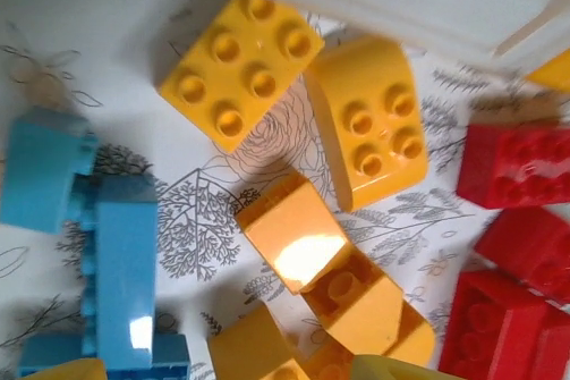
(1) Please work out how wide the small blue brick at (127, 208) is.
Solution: 19 mm
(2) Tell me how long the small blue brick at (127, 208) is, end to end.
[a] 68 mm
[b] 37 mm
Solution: [a]
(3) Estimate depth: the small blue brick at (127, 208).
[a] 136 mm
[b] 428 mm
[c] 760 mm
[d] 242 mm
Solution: [a]
